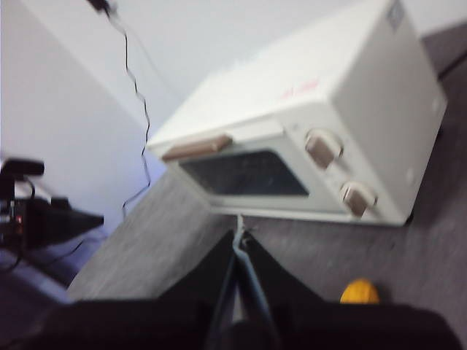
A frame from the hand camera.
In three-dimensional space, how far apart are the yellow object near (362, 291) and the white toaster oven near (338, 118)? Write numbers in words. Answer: Seven inches.
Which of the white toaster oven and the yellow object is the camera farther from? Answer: The yellow object.
